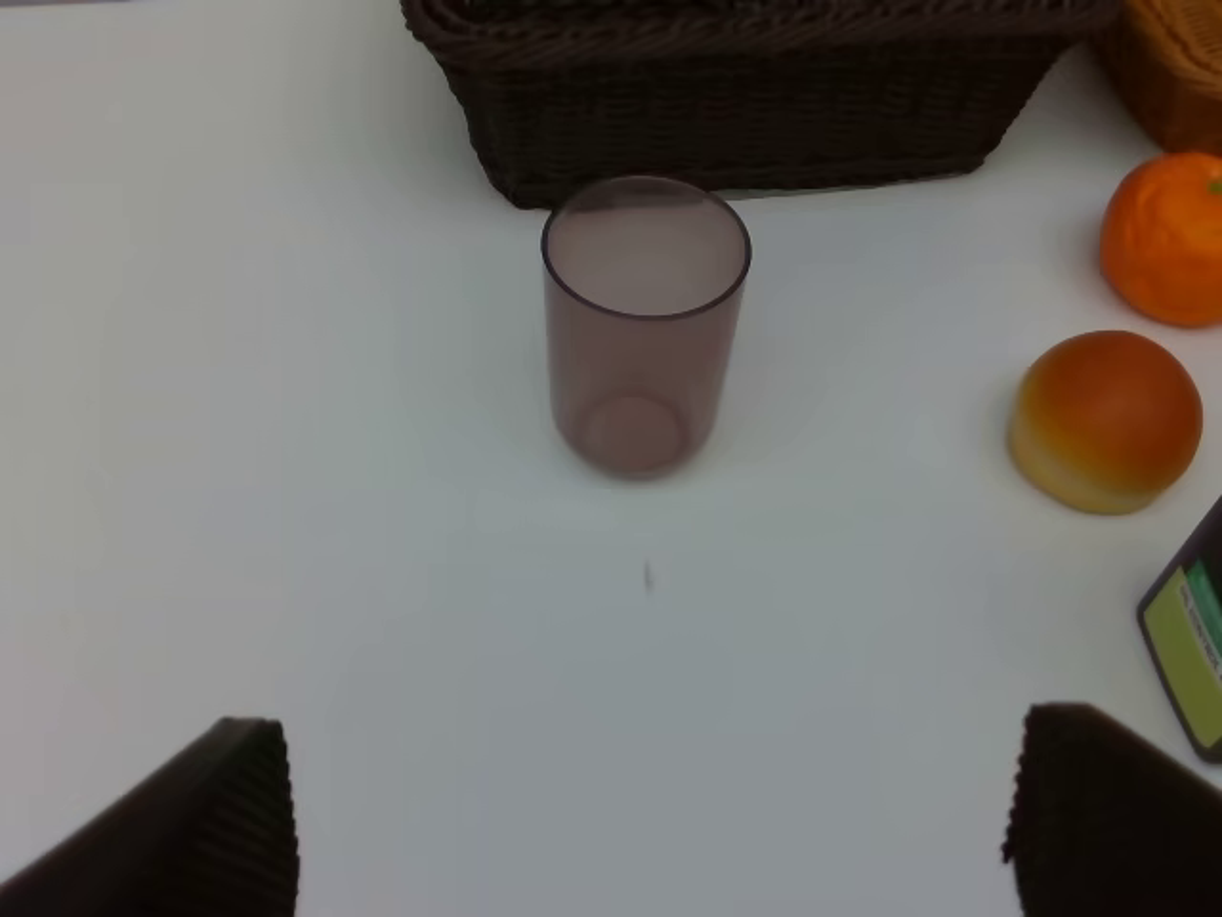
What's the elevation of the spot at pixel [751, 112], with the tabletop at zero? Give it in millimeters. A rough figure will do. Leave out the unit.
54

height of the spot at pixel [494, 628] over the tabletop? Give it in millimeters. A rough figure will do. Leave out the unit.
0

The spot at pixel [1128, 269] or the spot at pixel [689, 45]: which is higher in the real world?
spot at pixel [689, 45]

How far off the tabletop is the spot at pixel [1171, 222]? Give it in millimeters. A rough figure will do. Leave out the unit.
45

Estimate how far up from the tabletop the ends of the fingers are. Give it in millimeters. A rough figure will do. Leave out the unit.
232

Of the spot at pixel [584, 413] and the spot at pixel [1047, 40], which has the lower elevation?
spot at pixel [584, 413]

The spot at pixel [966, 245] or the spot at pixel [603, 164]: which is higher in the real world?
spot at pixel [603, 164]

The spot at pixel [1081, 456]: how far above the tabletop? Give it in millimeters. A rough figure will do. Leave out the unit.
31

